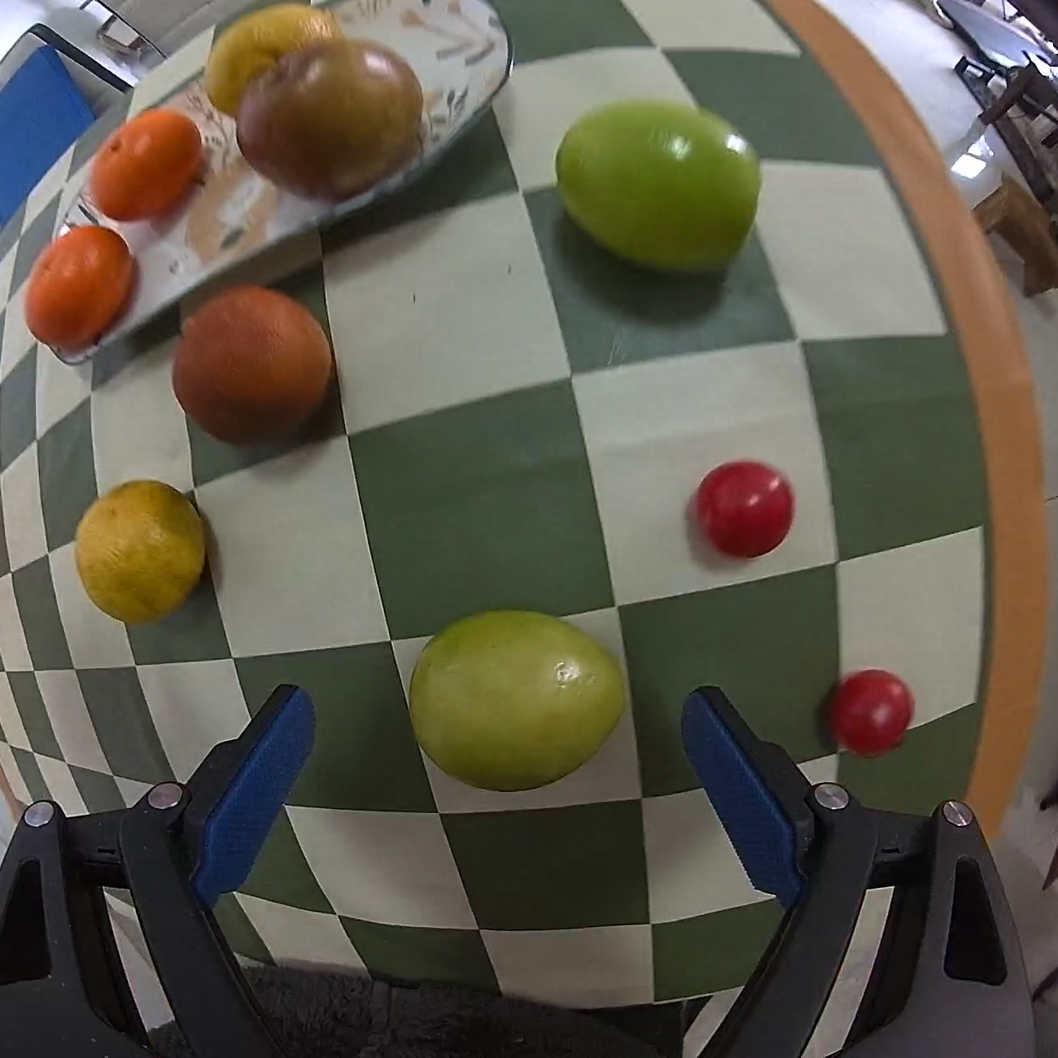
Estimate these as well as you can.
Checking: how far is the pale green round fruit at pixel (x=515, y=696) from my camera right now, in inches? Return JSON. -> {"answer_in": 4.9}
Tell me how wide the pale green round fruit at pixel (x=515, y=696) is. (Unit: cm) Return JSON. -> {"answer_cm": 5.9}
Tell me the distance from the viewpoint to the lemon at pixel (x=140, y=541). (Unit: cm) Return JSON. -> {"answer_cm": 14.6}
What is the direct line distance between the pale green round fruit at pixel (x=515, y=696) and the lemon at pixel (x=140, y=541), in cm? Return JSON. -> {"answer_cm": 13.9}
